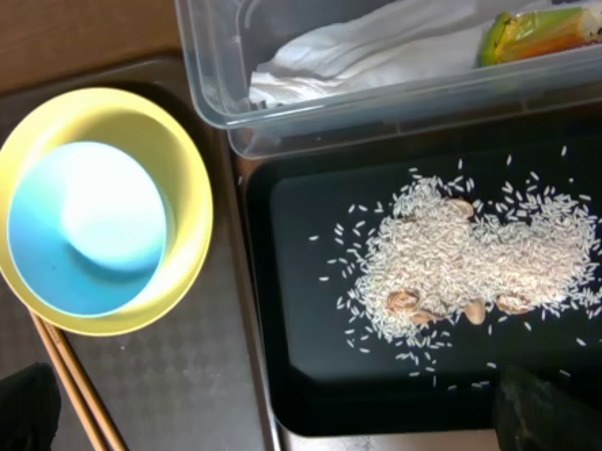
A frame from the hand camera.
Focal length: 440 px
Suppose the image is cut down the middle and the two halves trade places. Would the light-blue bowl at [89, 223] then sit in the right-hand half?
Yes.
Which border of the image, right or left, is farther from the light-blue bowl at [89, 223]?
Right.
